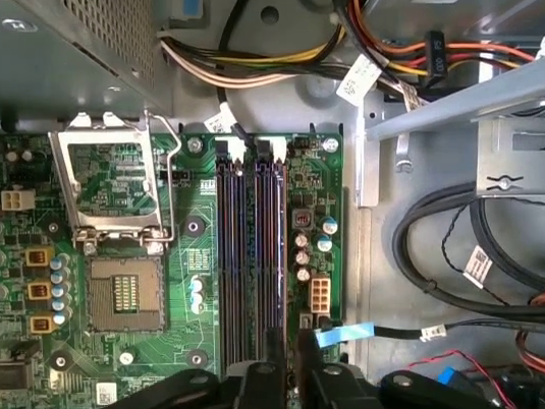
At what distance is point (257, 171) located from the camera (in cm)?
20.6

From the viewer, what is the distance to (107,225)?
0.21 metres

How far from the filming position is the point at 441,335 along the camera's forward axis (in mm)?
210

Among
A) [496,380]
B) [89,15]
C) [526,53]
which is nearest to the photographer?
[89,15]

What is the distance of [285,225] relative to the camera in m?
0.21

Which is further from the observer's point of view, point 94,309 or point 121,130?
point 94,309

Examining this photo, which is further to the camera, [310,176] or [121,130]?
[310,176]

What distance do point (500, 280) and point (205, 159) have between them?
186 millimetres

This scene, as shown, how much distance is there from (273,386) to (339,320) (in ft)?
0.42

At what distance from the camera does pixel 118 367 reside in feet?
0.72

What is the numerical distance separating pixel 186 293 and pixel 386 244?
0.12m

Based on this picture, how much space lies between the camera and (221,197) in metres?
0.21

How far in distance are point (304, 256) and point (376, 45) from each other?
107 millimetres

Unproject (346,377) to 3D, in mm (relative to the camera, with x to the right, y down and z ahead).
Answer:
(21, 48, 110)

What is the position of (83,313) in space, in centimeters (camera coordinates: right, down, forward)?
(-10.4, 6.0, 21.6)

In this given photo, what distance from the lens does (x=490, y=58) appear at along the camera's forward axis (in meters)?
0.20

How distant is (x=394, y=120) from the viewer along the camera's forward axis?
0.576ft

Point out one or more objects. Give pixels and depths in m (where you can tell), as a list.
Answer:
- open processor socket (119, 261): 0.213 m
- blue-tagged cable (344, 331)
